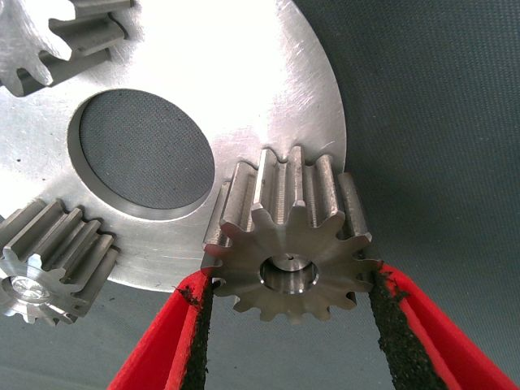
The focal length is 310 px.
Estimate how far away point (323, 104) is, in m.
0.09
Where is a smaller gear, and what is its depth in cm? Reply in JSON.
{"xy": [57, 260], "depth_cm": 10.1}
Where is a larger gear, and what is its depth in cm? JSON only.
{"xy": [277, 223], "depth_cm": 7.6}
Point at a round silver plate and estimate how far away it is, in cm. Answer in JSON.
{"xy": [242, 65], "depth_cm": 8.5}
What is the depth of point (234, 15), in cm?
7.8
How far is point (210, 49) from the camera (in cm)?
8.3
